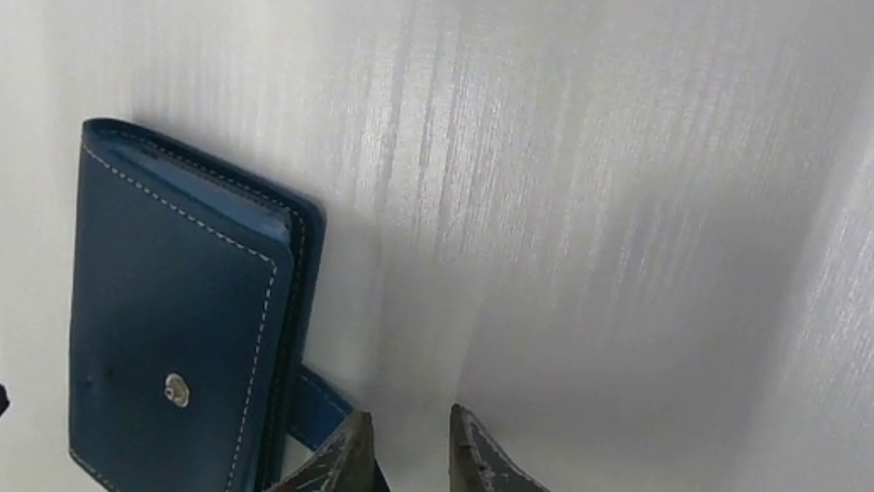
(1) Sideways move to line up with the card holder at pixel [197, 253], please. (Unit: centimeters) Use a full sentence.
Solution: The side-to-side move that centers the gripper on the card holder at pixel [197, 253] is 5.0 cm left.
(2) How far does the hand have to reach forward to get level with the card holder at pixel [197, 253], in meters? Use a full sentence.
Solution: Counting only the direction the gripper points, the card holder at pixel [197, 253] is ahead of the jaw tips by 0.034 m.
